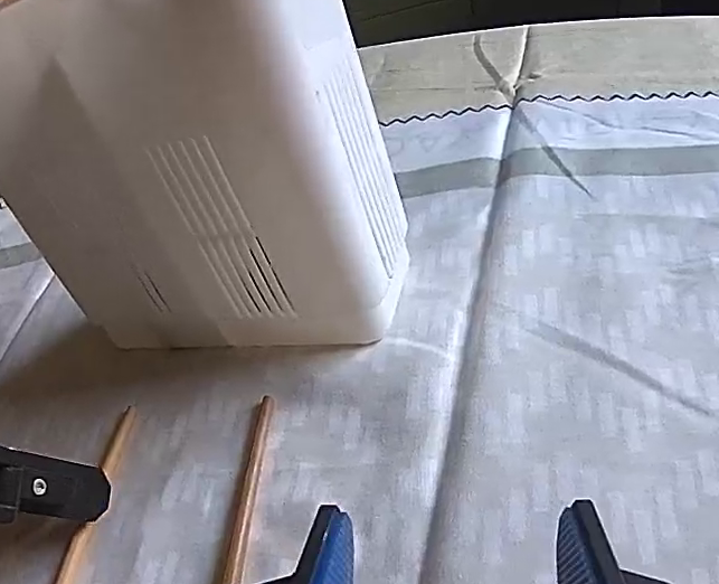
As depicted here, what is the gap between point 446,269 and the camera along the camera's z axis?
26.9cm

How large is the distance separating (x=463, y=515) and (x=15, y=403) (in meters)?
0.222

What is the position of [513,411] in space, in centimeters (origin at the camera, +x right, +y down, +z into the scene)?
(4.8, 3.7, 21.0)

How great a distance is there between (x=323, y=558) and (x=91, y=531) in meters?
0.163

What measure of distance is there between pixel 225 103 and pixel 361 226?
6.2 cm

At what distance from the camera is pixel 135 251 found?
0.241 m

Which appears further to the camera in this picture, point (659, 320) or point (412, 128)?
point (412, 128)

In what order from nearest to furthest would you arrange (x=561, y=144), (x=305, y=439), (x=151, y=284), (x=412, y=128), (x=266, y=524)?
(x=266, y=524)
(x=305, y=439)
(x=151, y=284)
(x=561, y=144)
(x=412, y=128)

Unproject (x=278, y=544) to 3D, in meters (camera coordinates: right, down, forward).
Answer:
(-0.026, 0.076, 0.201)

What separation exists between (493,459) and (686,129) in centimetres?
19.8

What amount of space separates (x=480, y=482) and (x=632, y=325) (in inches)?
3.05

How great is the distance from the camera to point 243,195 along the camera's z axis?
0.685 feet

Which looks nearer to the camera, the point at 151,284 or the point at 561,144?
the point at 151,284

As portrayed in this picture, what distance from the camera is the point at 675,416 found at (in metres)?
0.190

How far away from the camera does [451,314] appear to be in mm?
250

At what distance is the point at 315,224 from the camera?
211 millimetres

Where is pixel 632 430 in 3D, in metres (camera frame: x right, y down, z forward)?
(0.081, 0.041, 0.192)

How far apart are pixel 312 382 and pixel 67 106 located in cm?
12.7

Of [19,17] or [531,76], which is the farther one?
[531,76]

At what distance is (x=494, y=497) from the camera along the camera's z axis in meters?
0.190

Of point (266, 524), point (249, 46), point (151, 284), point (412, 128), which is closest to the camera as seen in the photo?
point (249, 46)

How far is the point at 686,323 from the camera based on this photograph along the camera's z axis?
0.214 metres

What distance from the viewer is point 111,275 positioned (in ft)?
0.840
